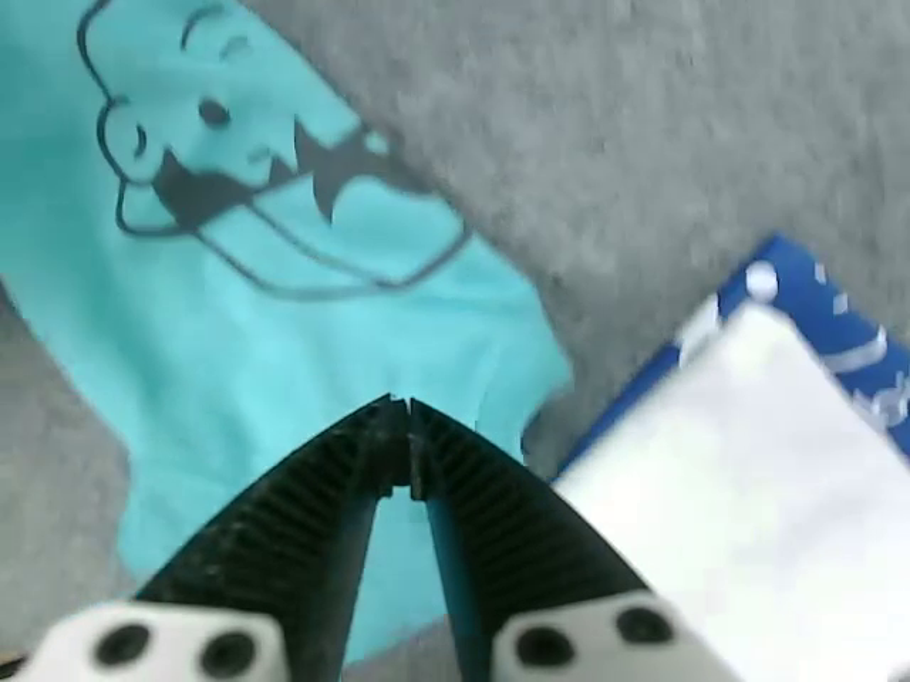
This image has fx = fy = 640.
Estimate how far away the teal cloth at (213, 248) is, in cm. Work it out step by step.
Real size ≈ 14.0 cm
Opposite edges: (31, 327), (401, 168)
Size in pixels = √((401 - 31)² + (327 - 168)²) = 403 px
Depth = focal length × real size / size in pixels = 640 × 14.0 / 403 = 22.2 cm
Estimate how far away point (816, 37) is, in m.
0.226
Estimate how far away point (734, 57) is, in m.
0.226
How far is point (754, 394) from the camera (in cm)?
22.4
